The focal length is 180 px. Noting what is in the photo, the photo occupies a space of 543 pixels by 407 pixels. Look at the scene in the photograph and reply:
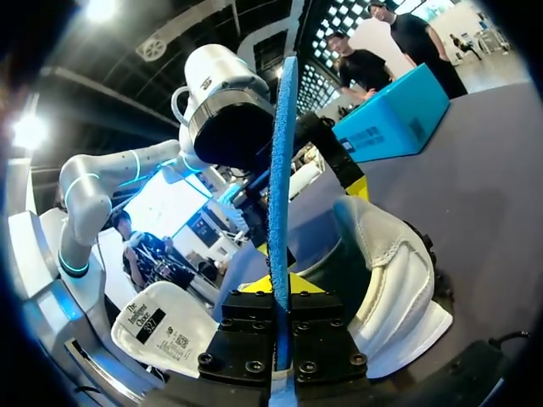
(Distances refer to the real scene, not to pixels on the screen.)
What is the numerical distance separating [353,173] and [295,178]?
59.03 inches

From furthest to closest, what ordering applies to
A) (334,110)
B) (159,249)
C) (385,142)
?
(334,110)
(159,249)
(385,142)

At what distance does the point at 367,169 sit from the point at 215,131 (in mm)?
433

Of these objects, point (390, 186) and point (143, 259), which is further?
point (143, 259)

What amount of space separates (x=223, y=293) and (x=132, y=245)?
4.423 ft

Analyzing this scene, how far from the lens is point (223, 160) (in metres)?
0.154

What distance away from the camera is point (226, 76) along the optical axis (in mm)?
161

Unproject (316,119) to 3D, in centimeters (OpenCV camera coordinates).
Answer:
(2.9, -7.8, 14.2)

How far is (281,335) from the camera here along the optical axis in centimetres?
7.7

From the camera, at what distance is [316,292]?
87 mm

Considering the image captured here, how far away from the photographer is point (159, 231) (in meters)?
1.558

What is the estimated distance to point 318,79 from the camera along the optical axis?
548.3cm

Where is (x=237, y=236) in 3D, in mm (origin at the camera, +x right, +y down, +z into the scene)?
(-1115, 684, 4170)

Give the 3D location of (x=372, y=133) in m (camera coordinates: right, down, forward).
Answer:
(0.215, -0.183, 0.368)

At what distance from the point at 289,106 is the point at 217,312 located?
1.639ft

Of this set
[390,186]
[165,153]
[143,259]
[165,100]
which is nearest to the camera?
[390,186]

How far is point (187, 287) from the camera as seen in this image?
1268 millimetres

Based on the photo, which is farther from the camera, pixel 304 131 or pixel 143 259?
pixel 143 259

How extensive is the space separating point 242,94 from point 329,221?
0.320 metres

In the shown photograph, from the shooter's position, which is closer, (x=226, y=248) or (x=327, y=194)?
(x=327, y=194)

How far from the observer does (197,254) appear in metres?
3.464

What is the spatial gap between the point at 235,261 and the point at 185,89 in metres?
0.661

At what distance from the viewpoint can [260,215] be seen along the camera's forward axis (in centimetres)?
18.6
